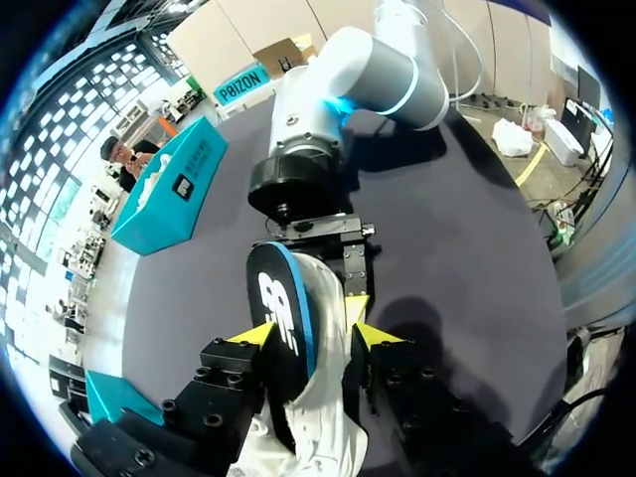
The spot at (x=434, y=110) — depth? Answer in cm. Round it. 19cm
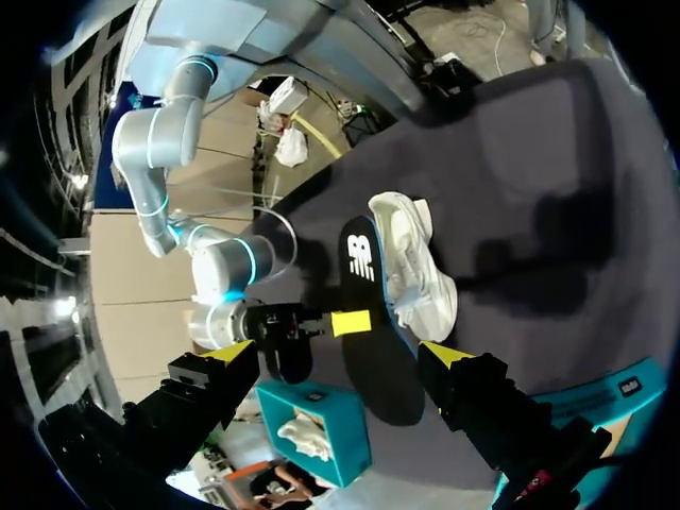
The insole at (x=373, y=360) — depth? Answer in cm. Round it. 23cm
